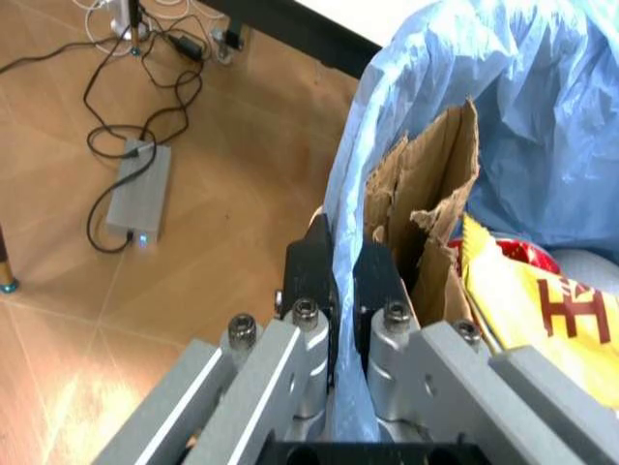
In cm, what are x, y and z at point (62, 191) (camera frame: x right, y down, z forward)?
(-71.9, -9.6, 91.8)

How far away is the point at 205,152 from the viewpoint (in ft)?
3.749

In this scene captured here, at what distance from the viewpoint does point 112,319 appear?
2.738 ft

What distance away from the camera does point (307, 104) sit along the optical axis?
144.3 centimetres

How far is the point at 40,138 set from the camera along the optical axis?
960 mm

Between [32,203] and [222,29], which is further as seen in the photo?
[222,29]

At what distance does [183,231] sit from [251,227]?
0.223 meters

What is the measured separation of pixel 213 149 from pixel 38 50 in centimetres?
63.4

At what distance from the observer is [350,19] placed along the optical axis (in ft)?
0.959

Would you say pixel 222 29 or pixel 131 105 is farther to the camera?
pixel 222 29

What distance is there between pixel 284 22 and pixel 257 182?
34.99 inches

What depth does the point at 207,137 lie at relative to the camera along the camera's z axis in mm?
1173

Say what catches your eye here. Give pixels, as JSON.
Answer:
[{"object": "yellow wrapper", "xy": [541, 305]}]

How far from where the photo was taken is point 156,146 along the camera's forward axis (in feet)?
3.376

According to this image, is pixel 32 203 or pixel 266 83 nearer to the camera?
pixel 32 203

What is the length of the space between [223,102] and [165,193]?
1.337ft

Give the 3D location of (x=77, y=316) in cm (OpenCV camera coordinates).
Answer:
(-59.4, 15.9, 80.9)

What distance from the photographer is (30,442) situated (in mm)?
687
